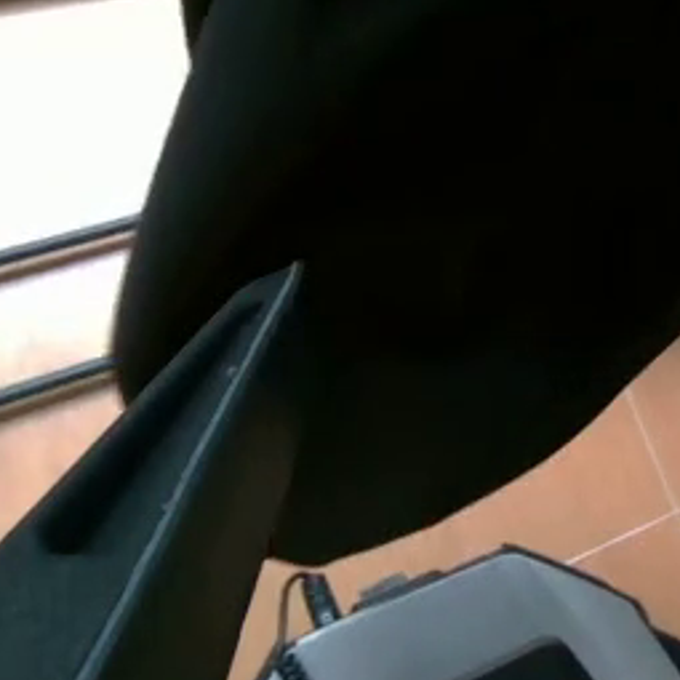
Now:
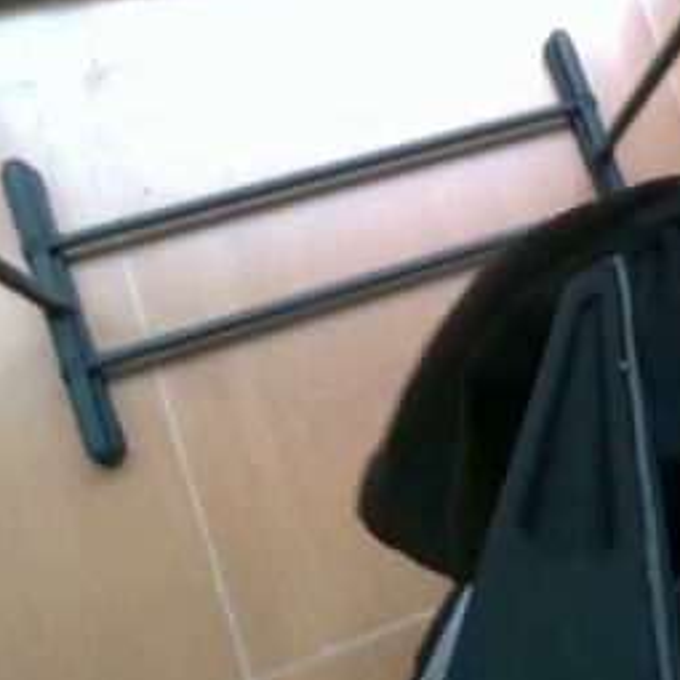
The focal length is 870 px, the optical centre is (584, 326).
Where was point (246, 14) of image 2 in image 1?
[37, 54]
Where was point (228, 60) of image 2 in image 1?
[14, 103]
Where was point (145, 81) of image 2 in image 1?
out of view
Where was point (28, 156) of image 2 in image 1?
out of view
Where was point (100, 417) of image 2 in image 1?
out of view
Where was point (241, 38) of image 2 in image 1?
[30, 80]
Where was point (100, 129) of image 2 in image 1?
out of view
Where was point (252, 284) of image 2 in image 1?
[38, 349]
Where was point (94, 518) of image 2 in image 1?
out of view
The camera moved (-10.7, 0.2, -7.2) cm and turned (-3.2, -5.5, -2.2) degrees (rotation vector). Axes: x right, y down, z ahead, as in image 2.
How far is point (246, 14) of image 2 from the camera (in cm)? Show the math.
In image 1: (37, 54)
Lens distortion: too large to triangulate
Depth by eye ~ 124.1 cm
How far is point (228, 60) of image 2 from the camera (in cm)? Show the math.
In image 1: (14, 103)
Lens distortion: too large to triangulate
Depth by eye ~ 122.1 cm
